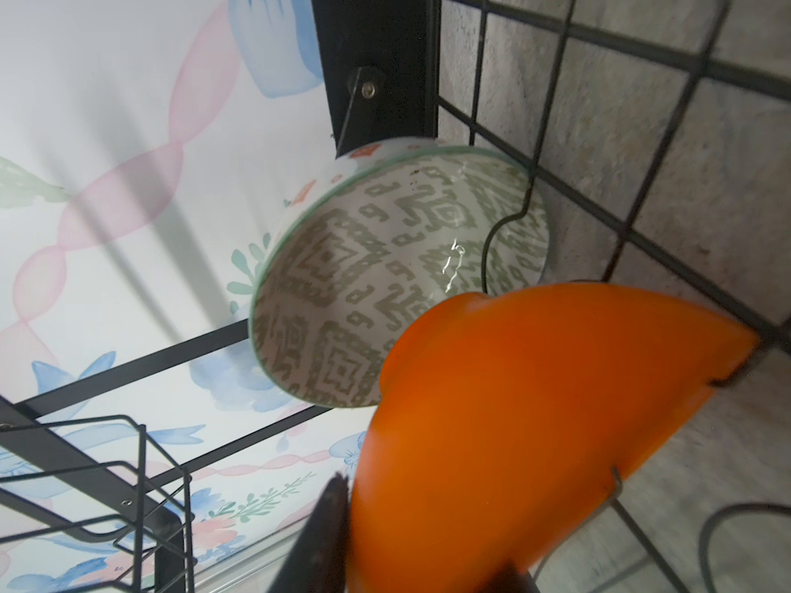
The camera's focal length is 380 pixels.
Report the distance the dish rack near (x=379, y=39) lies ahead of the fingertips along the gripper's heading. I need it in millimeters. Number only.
104
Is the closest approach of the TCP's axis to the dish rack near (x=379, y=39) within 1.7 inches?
No.
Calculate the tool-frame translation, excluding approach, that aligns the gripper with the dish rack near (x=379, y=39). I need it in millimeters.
5 to the left, 100 up
